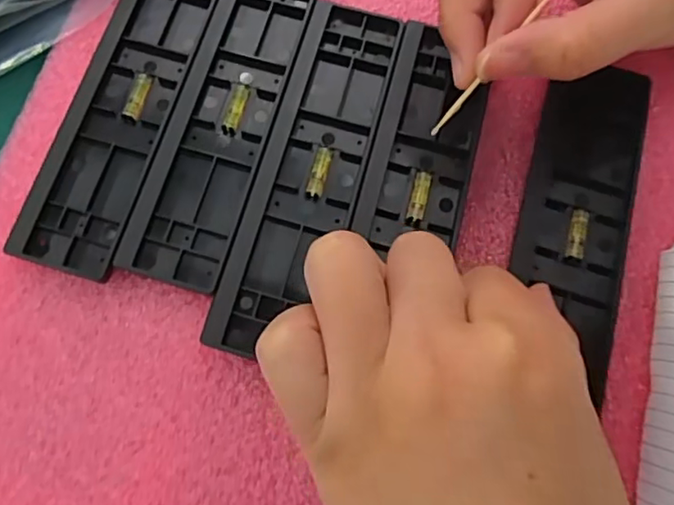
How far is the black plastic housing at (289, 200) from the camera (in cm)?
25.2
